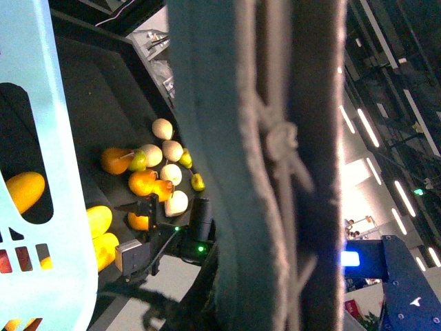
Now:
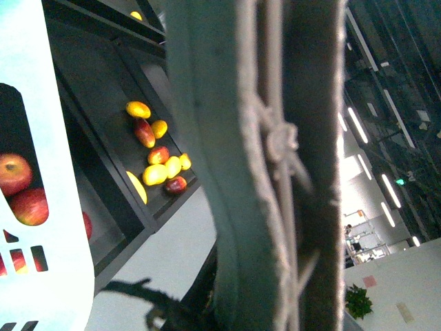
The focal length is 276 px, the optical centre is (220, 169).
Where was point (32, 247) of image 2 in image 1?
[36, 245]
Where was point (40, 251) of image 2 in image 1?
[45, 249]
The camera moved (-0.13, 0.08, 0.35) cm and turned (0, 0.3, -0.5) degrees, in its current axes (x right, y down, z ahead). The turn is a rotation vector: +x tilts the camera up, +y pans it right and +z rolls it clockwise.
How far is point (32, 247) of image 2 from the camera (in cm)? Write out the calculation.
In image 1: (36, 245)
Lens distortion: small
Without the rotation = (36, 245) rotated by (0, -0.3, 0.5) degrees = (33, 244)
Parallax in y = 244 - 247 = -3 px, too small to triangulate
Estimated depth ≈ 21.4 cm
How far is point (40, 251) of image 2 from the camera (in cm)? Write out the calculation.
In image 1: (45, 249)
Lens distortion: small
Without the rotation = (45, 249) rotated by (0, -0.3, 0.5) degrees = (42, 248)
Parallax in y = 248 - 251 = -3 px, too small to triangulate
Estimated depth ≈ 21.8 cm
